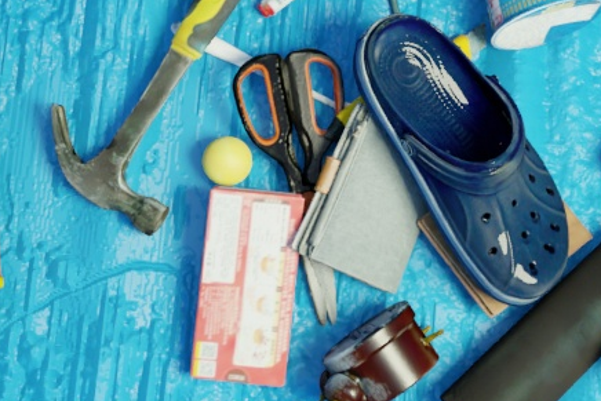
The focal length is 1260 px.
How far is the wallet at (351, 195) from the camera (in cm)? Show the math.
Opposite edges: (360, 98), (300, 253)
Real span across the view ~ 13.5 cm
Span in pixels = sqrt((360 - 300)**2 + (253 - 98)**2) = 166 px
Depth = focal length * real span / span in pixels = 1260 * 13.5 / 166 = 102.5 cm
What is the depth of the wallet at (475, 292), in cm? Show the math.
Opposite edges: (464, 288), (568, 205)
Real span across the view ~ 11.0 cm
Span in pixels = sqrt((568 - 464)**2 + (288 - 205)**2) = 133 px
Depth = focal length * real span / span in pixels = 1260 * 11.0 / 133 = 104.2 cm
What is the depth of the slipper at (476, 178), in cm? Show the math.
Opposite edges: (388, 15), (548, 290)
Real span across the view ~ 24.8 cm
Span in pixels = sqrt((548 - 388)**2 + (290 - 15)**2) = 318 px
Depth = focal length * real span / span in pixels = 1260 * 24.8 / 318 = 98.3 cm
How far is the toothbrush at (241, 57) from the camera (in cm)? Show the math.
Opposite edges: (209, 44), (336, 106)
Real span across the view ~ 11.8 cm
Span in pixels = sqrt((336 - 209)**2 + (106 - 44)**2) = 141 px
Depth = focal length * real span / span in pixels = 1260 * 11.8 / 141 = 105.4 cm
